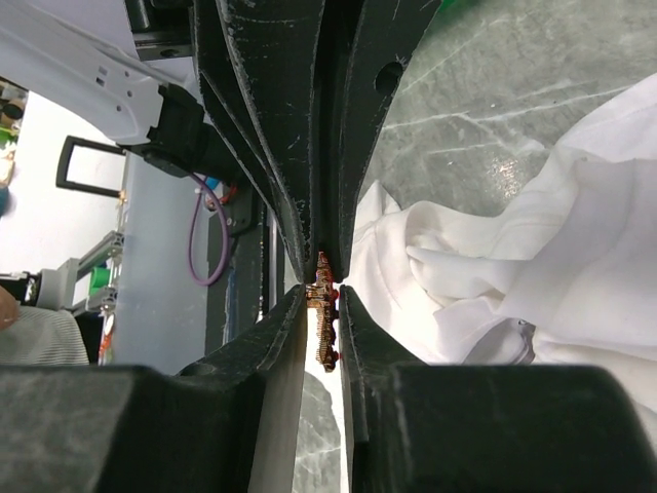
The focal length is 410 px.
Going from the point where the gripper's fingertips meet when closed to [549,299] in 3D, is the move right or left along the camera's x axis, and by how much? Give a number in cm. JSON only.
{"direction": "right", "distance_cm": 9.6}

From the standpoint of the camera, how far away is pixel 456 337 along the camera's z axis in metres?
0.248

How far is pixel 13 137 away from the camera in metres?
2.104

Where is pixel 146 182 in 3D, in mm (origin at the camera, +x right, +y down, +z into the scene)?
(-389, -126, 821)

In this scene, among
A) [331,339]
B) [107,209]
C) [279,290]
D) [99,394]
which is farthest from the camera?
[107,209]

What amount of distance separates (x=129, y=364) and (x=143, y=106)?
484 millimetres

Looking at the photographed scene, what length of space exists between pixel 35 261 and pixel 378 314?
2204 mm

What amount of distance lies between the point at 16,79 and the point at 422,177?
0.337m

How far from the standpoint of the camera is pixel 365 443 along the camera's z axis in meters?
0.053

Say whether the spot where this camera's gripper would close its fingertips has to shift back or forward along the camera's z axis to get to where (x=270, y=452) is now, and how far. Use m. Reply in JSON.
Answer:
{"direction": "back", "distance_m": 0.078}

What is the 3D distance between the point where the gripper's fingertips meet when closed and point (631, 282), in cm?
11.6

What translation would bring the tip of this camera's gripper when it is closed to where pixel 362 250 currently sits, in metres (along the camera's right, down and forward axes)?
(0.025, -0.014, 0.147)

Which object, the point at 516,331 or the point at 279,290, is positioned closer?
the point at 516,331

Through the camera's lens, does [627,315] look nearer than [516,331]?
Yes

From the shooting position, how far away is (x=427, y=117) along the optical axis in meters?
0.334

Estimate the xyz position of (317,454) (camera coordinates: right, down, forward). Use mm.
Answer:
(-16, 181, 346)

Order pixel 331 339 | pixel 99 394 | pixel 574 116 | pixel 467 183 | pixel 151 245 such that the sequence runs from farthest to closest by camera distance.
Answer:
pixel 151 245
pixel 467 183
pixel 574 116
pixel 331 339
pixel 99 394

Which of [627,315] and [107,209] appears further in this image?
[107,209]

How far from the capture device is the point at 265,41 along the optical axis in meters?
0.081

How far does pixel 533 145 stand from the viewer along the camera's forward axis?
26.6 centimetres

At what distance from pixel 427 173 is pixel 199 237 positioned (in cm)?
38.1

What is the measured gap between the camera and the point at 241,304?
18.71 inches

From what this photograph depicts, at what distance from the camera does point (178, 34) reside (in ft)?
0.432

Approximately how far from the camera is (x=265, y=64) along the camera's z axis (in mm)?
85

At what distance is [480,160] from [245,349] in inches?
9.95

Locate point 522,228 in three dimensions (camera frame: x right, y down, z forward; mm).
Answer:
(99, -8, 215)

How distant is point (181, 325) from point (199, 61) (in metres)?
0.524
